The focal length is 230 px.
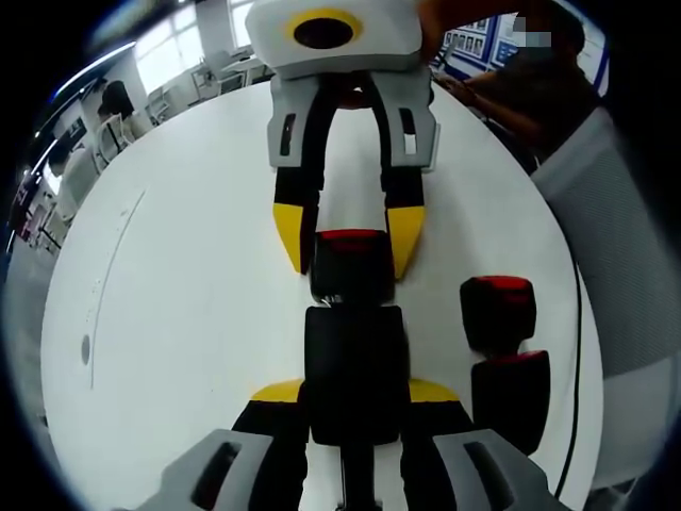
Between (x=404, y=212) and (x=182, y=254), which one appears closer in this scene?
(x=404, y=212)

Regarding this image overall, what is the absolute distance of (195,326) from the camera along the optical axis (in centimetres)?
13.8

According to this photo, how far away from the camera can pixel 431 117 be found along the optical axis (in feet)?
0.310

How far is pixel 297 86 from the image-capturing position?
3.83 inches

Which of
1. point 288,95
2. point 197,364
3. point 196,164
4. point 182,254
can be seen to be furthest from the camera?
point 196,164

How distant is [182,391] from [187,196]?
20.9 cm

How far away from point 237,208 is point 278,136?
0.099 metres

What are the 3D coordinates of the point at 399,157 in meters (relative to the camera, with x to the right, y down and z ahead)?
(0.026, -0.062, 0.107)

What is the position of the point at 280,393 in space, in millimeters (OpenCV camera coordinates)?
(-31, 54, 87)

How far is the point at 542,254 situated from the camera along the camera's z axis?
0.159 metres

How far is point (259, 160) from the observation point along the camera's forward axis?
0.722 ft

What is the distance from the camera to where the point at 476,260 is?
157 mm

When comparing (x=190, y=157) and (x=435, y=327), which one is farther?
(x=190, y=157)

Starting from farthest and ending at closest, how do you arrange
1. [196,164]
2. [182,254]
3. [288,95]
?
[196,164], [182,254], [288,95]

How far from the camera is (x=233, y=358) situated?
129 mm

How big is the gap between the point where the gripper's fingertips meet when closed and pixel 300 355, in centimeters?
3.8

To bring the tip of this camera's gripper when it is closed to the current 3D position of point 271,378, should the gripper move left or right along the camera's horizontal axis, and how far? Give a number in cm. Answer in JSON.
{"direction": "left", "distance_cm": 5.2}

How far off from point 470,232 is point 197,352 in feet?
0.772

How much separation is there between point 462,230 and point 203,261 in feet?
0.720

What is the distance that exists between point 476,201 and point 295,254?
6.77 inches

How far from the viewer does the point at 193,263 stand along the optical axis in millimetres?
162

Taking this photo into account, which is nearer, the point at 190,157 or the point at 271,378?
the point at 271,378

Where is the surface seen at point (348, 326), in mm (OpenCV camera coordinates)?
(-1, 26, 107)

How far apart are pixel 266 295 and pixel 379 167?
0.518ft

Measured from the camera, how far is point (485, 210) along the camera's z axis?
0.180 m

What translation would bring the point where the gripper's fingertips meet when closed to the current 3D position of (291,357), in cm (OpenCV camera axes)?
(-4.0, -0.6, 1.4)

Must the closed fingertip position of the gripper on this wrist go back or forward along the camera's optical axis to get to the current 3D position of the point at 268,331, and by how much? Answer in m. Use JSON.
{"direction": "forward", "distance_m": 0.022}
